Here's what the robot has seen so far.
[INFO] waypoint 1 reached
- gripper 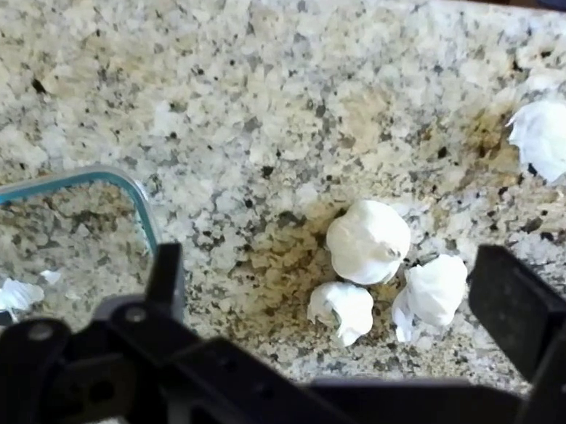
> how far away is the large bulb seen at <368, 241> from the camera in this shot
37.2 cm
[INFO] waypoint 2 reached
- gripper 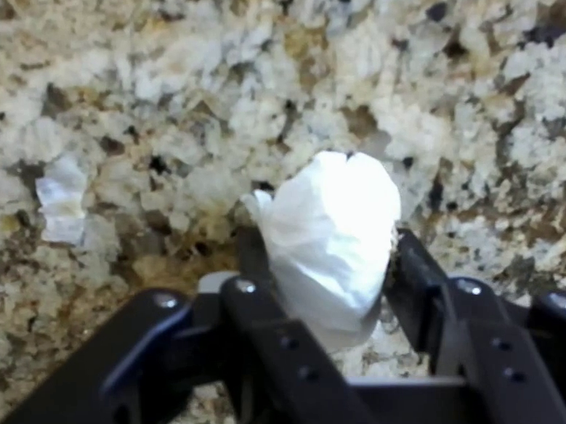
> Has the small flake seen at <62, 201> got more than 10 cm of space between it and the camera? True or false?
true
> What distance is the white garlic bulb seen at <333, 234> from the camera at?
13.3 cm
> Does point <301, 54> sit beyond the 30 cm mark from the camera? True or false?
false
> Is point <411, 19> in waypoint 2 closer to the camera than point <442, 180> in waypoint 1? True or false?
true
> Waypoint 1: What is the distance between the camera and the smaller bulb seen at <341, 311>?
39.8 cm
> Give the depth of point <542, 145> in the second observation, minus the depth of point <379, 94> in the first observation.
-19.9 cm
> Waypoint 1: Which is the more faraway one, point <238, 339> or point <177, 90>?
point <238, 339>
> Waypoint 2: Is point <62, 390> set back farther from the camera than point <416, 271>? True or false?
false
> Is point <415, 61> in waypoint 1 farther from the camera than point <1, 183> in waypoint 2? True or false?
true
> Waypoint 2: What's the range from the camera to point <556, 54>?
17.1 cm
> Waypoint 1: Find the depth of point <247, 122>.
37.5 cm
